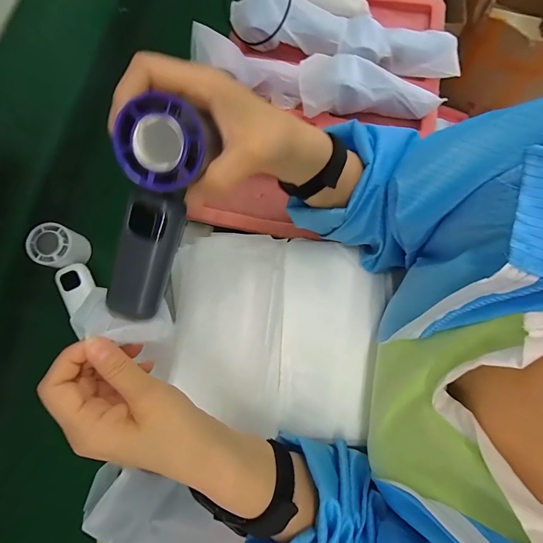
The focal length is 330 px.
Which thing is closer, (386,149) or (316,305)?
(386,149)

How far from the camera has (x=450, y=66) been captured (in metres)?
0.475

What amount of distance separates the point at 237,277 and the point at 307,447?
21.3cm

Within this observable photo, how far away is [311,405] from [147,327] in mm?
209

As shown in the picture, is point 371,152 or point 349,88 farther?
point 349,88

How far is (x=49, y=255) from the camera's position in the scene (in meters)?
0.406

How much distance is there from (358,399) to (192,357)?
0.195 meters

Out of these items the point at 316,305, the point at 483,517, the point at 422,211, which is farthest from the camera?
the point at 316,305

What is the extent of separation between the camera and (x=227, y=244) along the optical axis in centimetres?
41.8

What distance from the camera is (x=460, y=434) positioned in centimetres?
22.6

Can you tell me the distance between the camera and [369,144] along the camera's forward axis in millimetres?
335

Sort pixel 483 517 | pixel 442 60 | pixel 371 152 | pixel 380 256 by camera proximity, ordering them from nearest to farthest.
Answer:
1. pixel 483 517
2. pixel 371 152
3. pixel 380 256
4. pixel 442 60

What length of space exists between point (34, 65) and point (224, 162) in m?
0.788

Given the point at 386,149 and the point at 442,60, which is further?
the point at 442,60

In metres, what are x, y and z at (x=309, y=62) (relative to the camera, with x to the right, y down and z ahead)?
(0.054, -0.296, 0.465)

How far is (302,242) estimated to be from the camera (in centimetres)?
42.6

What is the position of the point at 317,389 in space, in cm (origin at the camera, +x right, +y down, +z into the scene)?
(5.2, 13.4, 37.3)

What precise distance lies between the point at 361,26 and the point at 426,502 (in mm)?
581

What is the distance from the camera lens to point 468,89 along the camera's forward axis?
994mm

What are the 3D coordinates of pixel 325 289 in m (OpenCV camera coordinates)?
(0.070, 0.023, 0.421)

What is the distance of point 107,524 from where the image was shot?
30.9cm

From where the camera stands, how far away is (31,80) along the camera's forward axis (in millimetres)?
716

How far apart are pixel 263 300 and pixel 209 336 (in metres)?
0.081
